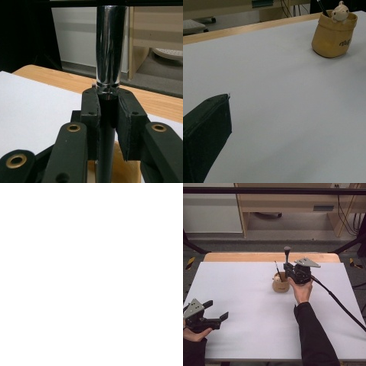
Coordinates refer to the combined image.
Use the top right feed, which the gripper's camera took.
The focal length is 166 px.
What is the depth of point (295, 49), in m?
0.374
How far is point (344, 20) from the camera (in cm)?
30.1
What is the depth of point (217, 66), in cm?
30.4
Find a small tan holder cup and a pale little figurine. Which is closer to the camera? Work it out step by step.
Small tan holder cup: pixel (334, 35), depth ≈ 31.9 cm
Pale little figurine: pixel (340, 11), depth ≈ 28.5 cm
Depths: 28.5 < 31.9
Closer: pale little figurine
